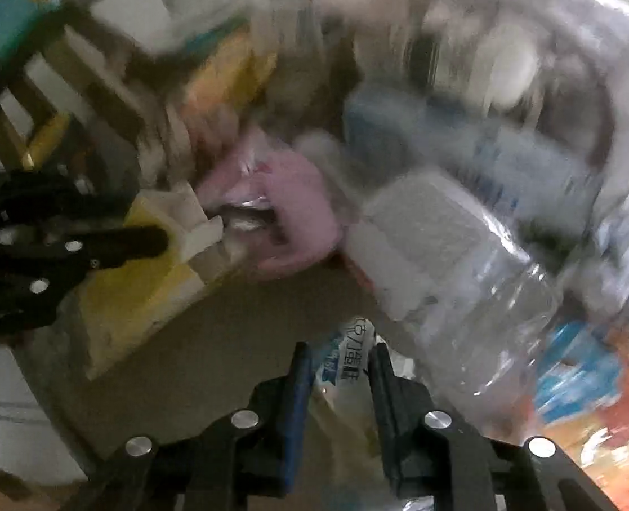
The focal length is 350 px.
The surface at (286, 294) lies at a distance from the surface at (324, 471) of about 0.10 m.
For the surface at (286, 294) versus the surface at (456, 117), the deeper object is the surface at (286, 294).
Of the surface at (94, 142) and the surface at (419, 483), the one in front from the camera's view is the surface at (419, 483).
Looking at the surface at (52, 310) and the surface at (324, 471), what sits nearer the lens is the surface at (52, 310).
